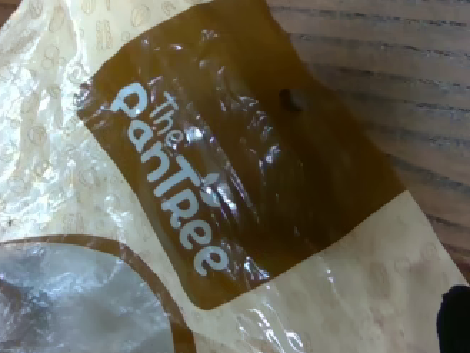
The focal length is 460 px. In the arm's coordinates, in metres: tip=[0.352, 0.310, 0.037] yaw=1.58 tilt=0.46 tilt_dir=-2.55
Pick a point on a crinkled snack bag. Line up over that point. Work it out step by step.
Crinkled snack bag: pixel (146, 185)
Going straight down, the gripper lands at: (243, 268)
Gap right in the picture ≈ -0.027 m
Gap up in the picture ≈ 0.021 m
Picture right, in the arm's axes = (cos(yaw), sin(yaw)) = (cos(1.58), sin(1.58)) = (-0.009, 1.000)
Picture up, in the arm's axes = (-sin(yaw), cos(yaw)) = (-1.000, -0.009)
Move = gap right × picture right + gap up × picture up = -0.027 × (-0.009, 1.000) + 0.021 × (-1.000, -0.009) = (-0.021, -0.027) m
Target = tip + move = (0.352, 0.310) + (-0.021, -0.027) = (0.331, 0.283) m
Length of the move = √((-0.021)² + (-0.027)²) = 0.034 m
Lined up before moving (within 0.02 m)? 0.034 ≥ 0.02, so no
